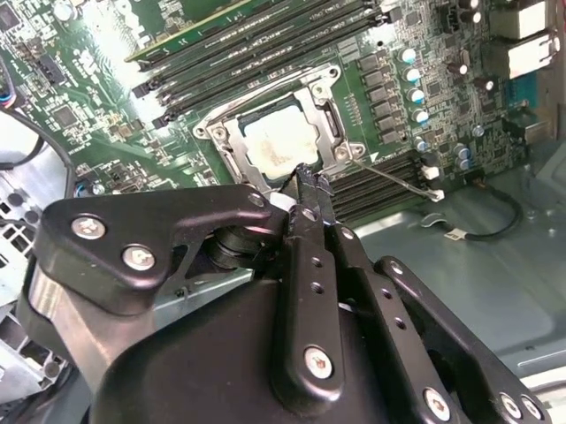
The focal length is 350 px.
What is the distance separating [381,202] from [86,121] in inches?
8.43

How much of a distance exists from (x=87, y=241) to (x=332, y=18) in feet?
0.627

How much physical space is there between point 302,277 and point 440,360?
0.049 m

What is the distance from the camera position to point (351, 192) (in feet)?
0.859

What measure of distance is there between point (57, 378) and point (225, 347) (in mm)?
267

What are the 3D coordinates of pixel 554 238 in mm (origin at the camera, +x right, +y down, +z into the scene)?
(158, 16, 201)

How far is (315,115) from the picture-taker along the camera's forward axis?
0.737 ft

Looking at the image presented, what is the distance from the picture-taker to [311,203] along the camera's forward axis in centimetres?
13.4

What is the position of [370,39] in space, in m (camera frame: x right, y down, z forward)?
(0.053, -0.103, 0.210)

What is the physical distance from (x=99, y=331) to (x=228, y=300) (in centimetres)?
2.5

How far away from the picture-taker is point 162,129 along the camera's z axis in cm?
23.1

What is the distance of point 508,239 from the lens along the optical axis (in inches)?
8.49

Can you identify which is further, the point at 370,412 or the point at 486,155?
the point at 486,155

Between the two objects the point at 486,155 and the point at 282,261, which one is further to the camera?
the point at 486,155

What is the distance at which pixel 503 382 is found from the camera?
84 mm

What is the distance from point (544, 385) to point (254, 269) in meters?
0.134

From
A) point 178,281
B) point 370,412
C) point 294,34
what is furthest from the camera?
point 294,34

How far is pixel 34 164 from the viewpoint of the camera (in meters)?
0.253

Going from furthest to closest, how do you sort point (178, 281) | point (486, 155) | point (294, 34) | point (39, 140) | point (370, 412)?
point (486, 155)
point (39, 140)
point (294, 34)
point (178, 281)
point (370, 412)

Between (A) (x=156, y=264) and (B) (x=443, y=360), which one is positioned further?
(B) (x=443, y=360)

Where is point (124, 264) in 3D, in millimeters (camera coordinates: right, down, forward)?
(-30, 10, 66)

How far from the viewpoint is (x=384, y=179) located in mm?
258

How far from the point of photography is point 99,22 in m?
0.198
